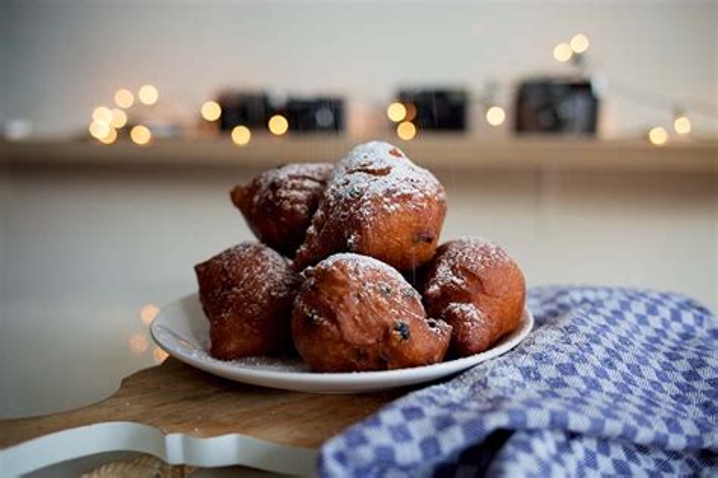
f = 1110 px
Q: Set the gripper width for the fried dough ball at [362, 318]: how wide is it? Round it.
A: 7cm
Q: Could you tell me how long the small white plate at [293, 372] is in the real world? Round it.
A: 17cm
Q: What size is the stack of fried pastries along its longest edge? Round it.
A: 16cm
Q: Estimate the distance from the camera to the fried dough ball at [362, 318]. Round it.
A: 50cm
